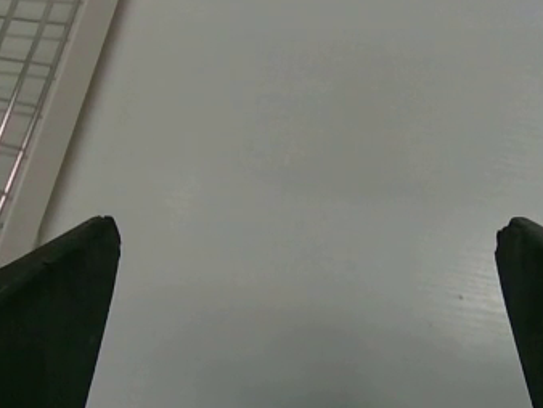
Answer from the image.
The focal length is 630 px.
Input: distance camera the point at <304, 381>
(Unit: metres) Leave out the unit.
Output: 0.367
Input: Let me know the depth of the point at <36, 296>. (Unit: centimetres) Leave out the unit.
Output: 11.0
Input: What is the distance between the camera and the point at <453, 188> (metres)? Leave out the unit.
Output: 0.359
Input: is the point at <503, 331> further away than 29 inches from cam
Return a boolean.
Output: False
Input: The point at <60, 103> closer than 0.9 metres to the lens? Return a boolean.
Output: True
